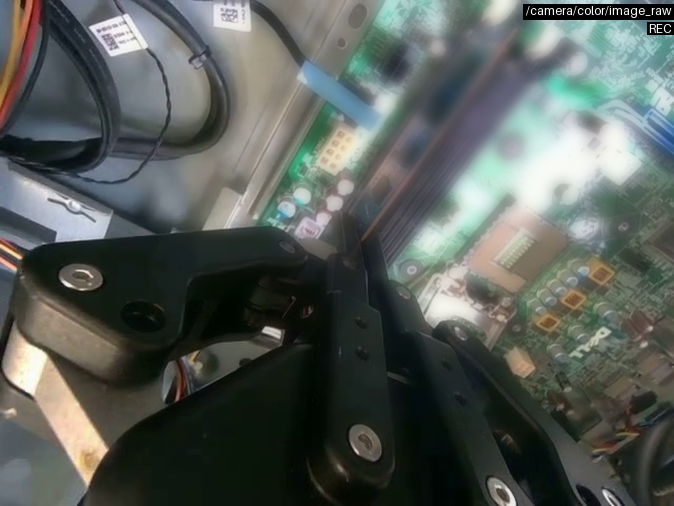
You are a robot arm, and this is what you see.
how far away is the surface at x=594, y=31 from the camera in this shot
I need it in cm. approx. 16.2 centimeters
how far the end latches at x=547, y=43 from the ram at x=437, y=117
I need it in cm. approx. 4.5 centimeters
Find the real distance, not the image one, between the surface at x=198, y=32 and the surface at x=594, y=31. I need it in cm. approx. 15.9 centimeters
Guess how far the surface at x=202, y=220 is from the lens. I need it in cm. approx. 21.6 centimeters
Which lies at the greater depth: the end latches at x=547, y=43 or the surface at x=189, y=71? the surface at x=189, y=71
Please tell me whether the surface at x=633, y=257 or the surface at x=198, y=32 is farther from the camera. the surface at x=633, y=257
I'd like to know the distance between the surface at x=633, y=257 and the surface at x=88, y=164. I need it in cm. approx. 26.2 centimeters
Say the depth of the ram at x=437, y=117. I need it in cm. approx. 17.0 centimeters
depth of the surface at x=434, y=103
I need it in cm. approx. 17.0 centimeters
